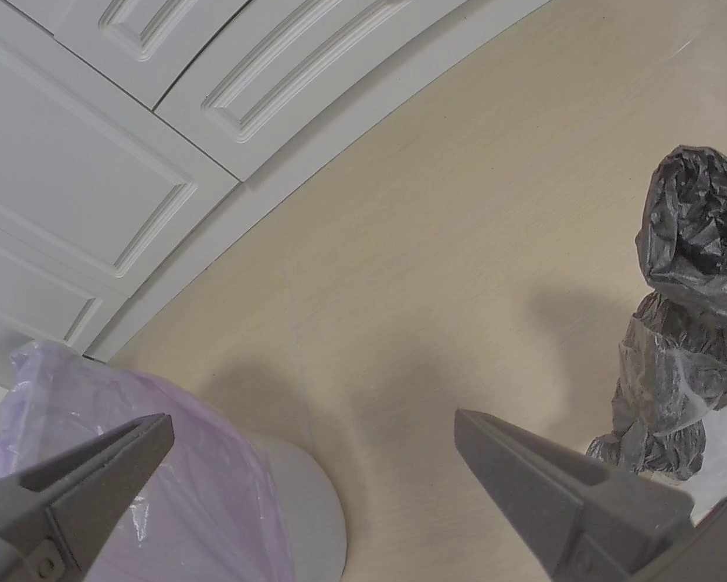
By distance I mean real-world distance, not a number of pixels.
The straight-line distance between the point at column 413, row 125 and the point at column 206, row 316 is 46.9cm.
Subtracting the depth of the point at column 205, row 92 from that of the point at column 413, row 125 gives 7.9cm.
As far as I can tell, the point at column 148, row 181 is 39.2cm from the camera.
